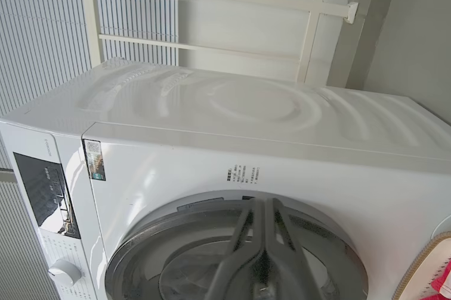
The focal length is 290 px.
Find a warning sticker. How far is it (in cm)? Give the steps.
Pixel: (95, 160)
Edge pixels: (91, 140), (97, 180)
Span in pixels = √((97 − 91)² + (180 − 140)²) = 40 px
True span ≈ 6.3 cm
Depth = focal length × true span ÷ span in pixels = 290 × 6.3 ÷ 40 = 45.7 cm
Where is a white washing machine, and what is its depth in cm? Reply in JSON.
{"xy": [148, 148], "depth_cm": 43.8}
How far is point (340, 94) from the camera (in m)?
0.76
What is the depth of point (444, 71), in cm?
79.2
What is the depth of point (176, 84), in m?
0.67
